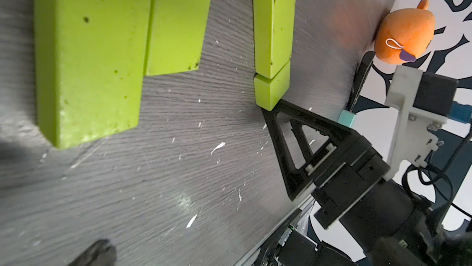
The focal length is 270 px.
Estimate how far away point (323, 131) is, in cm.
20.0
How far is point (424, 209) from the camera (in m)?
0.206
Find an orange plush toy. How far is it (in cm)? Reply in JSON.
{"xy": [403, 36], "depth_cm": 53.9}
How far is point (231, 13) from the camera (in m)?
0.152
